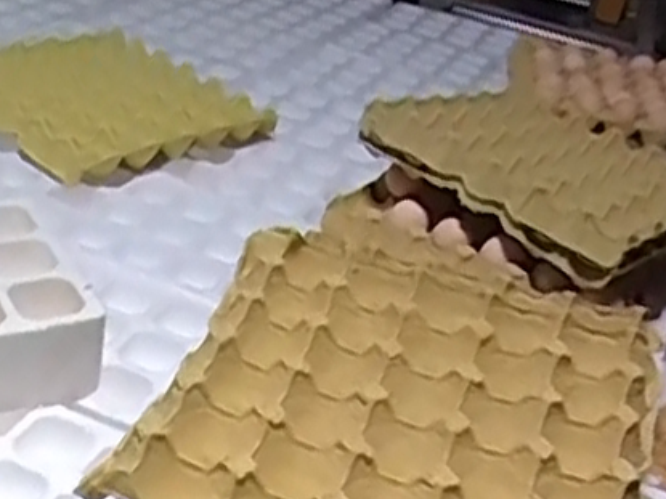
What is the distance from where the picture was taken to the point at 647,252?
3.181 ft

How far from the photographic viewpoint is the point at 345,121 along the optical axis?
1.467 metres

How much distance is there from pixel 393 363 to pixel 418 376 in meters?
0.018

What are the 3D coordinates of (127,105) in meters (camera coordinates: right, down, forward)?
(-0.246, -0.173, 1.219)

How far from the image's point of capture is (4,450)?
0.706m

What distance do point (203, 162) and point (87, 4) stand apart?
2.196ft

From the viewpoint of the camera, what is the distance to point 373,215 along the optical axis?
3.452 feet

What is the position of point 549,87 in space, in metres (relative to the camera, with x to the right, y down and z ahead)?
(0.355, -0.266, 1.703)

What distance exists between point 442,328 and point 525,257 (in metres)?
0.297

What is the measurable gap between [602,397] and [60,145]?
0.661 meters

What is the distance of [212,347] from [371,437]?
11.0cm

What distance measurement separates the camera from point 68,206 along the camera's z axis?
1050 mm

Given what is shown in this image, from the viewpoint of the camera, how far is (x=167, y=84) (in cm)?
130.8

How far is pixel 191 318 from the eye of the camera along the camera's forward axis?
0.896 metres

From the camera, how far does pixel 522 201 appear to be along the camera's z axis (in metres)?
0.975

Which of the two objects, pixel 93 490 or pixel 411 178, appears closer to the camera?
pixel 93 490

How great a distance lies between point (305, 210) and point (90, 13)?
0.750m

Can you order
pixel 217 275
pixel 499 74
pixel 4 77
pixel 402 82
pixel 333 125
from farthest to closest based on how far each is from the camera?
pixel 499 74 → pixel 402 82 → pixel 333 125 → pixel 4 77 → pixel 217 275

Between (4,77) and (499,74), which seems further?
(499,74)

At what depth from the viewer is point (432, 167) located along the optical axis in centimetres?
102.7

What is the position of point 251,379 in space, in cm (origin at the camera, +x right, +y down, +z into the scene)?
(-5.1, 8.0, 63.2)

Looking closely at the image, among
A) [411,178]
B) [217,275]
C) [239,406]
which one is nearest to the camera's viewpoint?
[239,406]

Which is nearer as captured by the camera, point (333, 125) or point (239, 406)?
point (239, 406)
